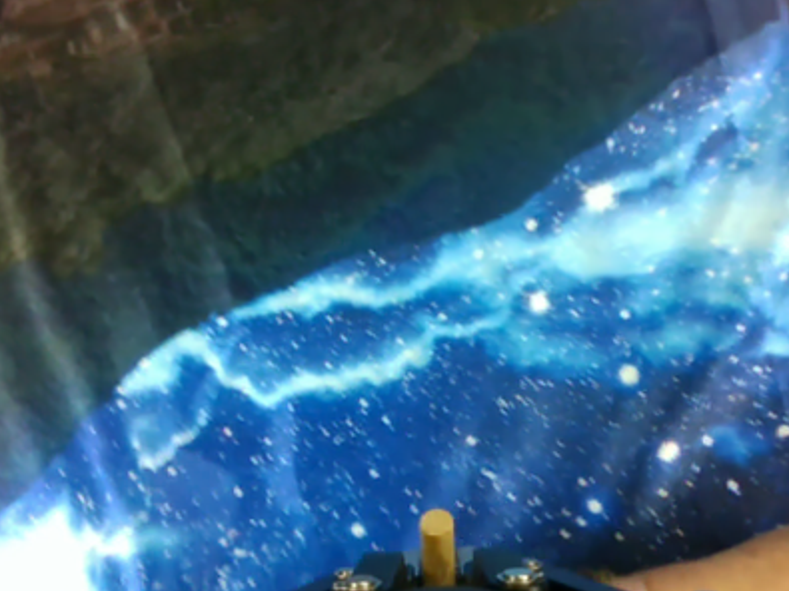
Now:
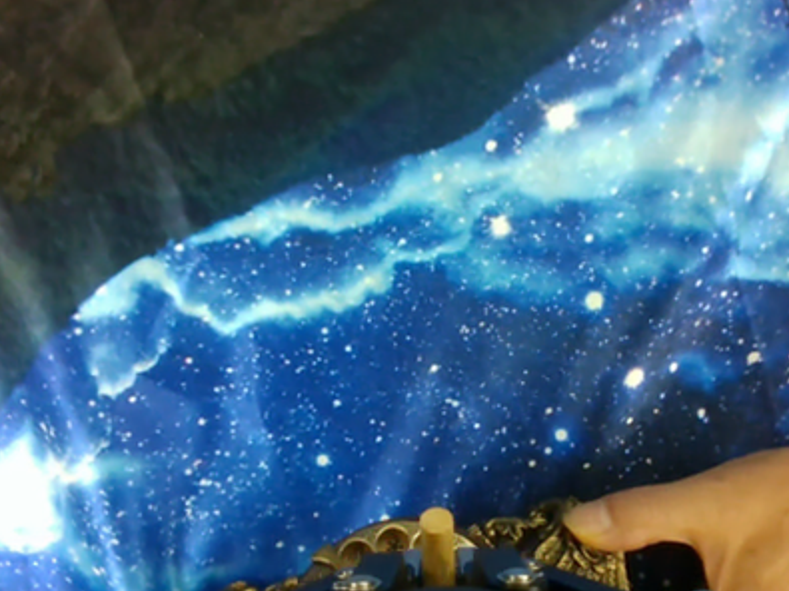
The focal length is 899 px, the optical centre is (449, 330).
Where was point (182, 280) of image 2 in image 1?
[224, 353]
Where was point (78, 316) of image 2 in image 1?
[121, 389]
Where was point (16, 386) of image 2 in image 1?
[55, 456]
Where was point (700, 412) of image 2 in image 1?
[731, 484]
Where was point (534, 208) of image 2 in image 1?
[572, 285]
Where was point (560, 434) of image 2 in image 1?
[594, 505]
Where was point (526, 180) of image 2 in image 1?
[565, 258]
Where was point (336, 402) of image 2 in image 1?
[373, 472]
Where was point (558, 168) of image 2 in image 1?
[596, 247]
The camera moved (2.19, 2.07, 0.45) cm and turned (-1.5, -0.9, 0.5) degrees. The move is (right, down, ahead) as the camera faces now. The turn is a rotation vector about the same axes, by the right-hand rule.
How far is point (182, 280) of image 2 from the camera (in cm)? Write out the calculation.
Match in image 1: (224, 353)
Lens distortion: small
Without the rotation = (224, 353) rotated by (1.5, 0.9, -0.5) degrees = (239, 331)
Disparity in x = 239 - 182 = 57 px
Pixels from centre = 239 - 449 = -210 px
Depth = (focal length × move right - pixels from centre × move ahead) / disparity = (899 × 2.19 - (-210) × 0.45) / 57 = (1968.81 - (-94.5)) / 57 = 2063.31 / 57 = 36.2 cm
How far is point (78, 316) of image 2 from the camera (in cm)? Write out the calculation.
Match in image 1: (121, 389)
Lens distortion: small
Without the rotation = (121, 389) rotated by (1.5, 0.9, -0.5) degrees = (138, 368)
Disparity in x = 138 - 78 = 60 px
Pixels from centre = 138 - 449 = -311 px
Depth = (focal length × move right - pixels from centre × move ahead) / disparity = (899 × 2.19 - (-311) × 0.45) / 60 = (1968.81 - (-139.95)) / 60 = 2108.76 / 60 = 35.1 cm
